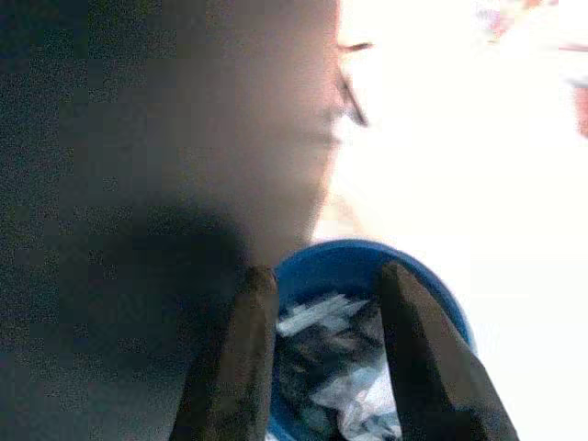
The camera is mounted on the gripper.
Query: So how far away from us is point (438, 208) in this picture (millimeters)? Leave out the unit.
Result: 805
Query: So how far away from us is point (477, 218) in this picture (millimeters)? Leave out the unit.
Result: 791
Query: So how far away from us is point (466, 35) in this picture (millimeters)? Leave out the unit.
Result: 1080
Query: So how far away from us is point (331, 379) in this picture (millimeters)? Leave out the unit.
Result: 493
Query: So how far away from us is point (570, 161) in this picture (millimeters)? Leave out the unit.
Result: 851
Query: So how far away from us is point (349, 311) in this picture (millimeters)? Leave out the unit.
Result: 559
